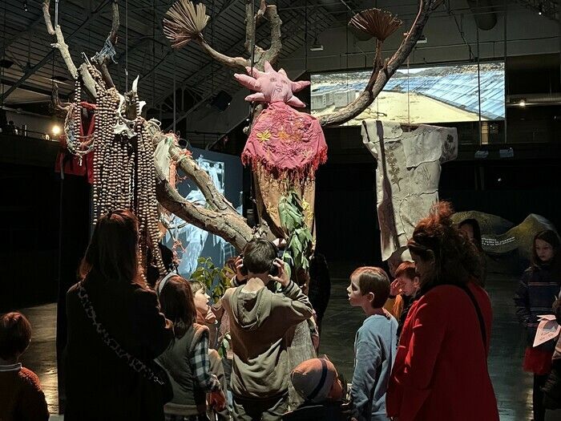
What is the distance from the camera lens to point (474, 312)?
2006mm

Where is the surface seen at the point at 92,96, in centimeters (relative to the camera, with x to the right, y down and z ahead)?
(-100, -60, 366)

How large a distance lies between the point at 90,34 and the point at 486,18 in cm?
751

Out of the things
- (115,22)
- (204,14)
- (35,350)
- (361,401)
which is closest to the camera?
(361,401)

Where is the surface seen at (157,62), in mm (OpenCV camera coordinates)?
(-2274, -2741, 12742)

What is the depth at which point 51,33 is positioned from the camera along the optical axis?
155 inches

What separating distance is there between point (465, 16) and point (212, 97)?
5.42 meters

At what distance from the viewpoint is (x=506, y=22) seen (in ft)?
45.3

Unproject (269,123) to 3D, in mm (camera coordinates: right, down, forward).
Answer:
(-66, -529, 4176)

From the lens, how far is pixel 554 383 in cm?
283

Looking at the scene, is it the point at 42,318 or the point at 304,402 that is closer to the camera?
the point at 304,402

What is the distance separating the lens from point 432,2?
14.1 feet

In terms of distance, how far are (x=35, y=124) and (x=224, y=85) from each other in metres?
3.94

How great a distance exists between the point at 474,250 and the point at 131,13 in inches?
411

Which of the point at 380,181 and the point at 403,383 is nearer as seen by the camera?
the point at 403,383

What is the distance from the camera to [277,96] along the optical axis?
4.27 meters

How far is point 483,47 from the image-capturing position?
1403 centimetres

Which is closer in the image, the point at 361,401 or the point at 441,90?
the point at 361,401

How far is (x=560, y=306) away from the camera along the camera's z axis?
2.91 m

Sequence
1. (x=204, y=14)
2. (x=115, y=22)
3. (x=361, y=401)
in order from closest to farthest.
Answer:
1. (x=361, y=401)
2. (x=115, y=22)
3. (x=204, y=14)

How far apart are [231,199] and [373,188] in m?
6.66

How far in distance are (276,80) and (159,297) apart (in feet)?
7.38

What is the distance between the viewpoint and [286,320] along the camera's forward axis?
2.75 meters
